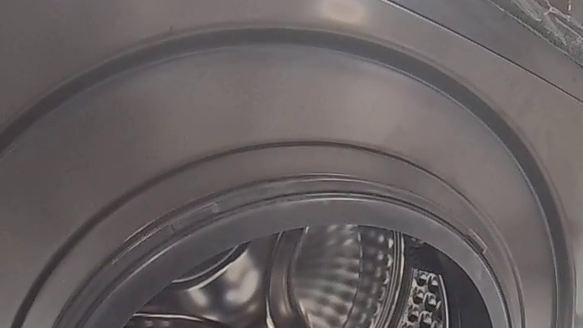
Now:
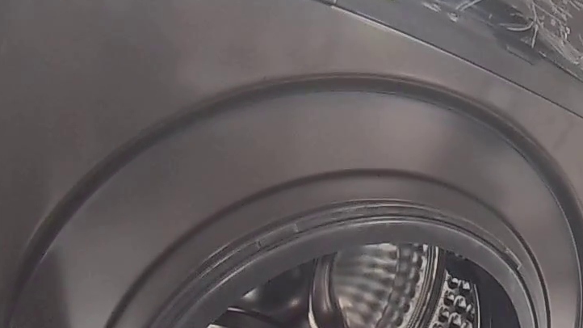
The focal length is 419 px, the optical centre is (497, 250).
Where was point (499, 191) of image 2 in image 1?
[459, 164]
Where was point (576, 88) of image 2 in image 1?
[540, 49]
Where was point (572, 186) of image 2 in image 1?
[541, 158]
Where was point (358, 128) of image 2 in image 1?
[291, 88]
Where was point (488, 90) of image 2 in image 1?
[441, 47]
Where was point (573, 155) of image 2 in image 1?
[541, 124]
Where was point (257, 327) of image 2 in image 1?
out of view
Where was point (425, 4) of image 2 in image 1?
out of view
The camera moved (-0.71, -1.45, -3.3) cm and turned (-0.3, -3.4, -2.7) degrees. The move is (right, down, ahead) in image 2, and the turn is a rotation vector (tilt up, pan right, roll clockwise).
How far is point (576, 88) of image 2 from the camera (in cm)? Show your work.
Same point in image 1: (540, 49)
Lens distortion: too large to triangulate
Depth by eye ≈ 28.8 cm
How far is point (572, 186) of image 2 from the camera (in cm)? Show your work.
Same point in image 1: (541, 158)
Lens distortion: small
Without the rotation = (541, 158) rotated by (0.3, 3.4, 2.7) degrees = (571, 158)
Shift in y = 158 − 186 = -28 px
Pixels from centre = 158 − 250 = -92 px
Depth = (focal length × move down − pixels from centre × move ahead) ÷ shift = (419 × (-1.45) − (-92) × (-3.3)) ÷ (-28) = (-607.55 − 303.6) ÷ (-28) = -911.15 ÷ (-28) = 32.5 cm
